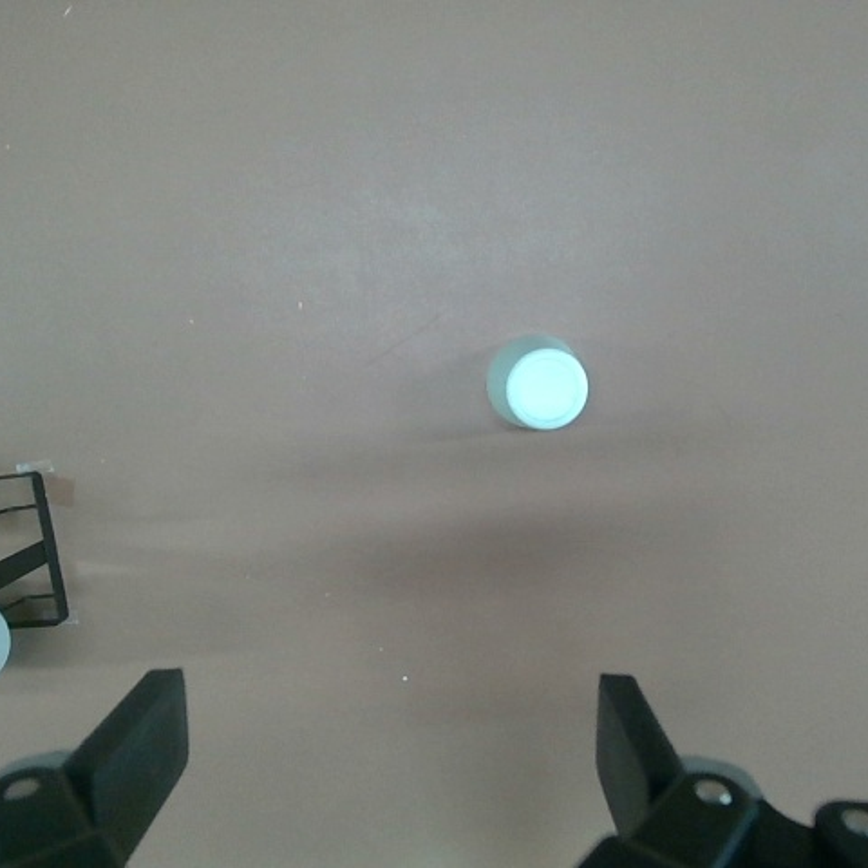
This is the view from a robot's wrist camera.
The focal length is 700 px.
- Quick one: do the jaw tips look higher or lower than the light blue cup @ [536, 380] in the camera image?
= lower
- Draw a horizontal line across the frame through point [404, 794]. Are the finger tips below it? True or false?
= false
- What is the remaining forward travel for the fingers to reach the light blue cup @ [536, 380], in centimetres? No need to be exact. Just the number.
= 32
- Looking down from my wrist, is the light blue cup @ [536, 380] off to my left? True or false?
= false
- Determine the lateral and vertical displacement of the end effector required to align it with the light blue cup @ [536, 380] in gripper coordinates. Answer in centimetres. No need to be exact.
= right 8 / up 6
